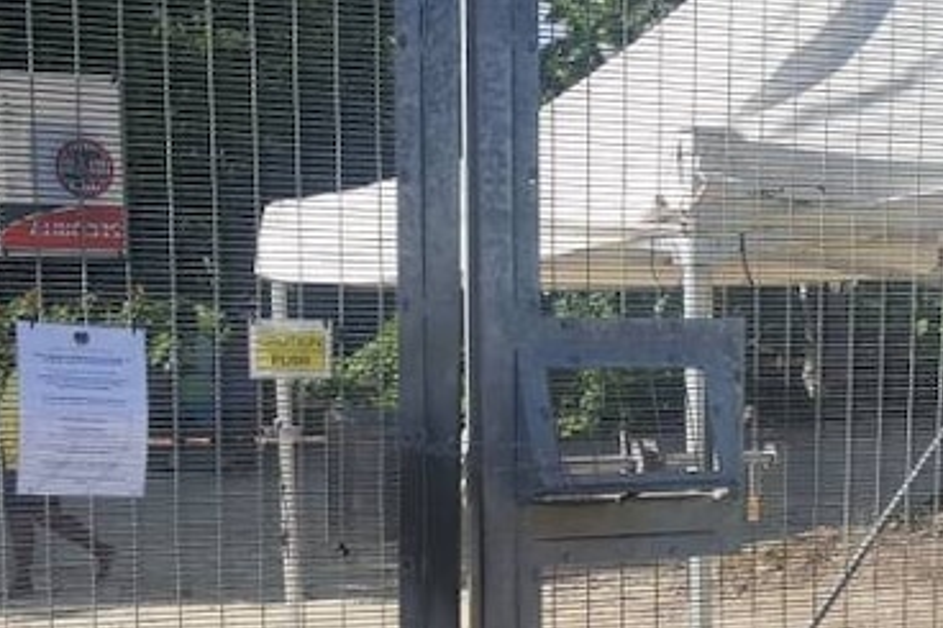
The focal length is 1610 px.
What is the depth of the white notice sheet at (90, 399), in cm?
293.2
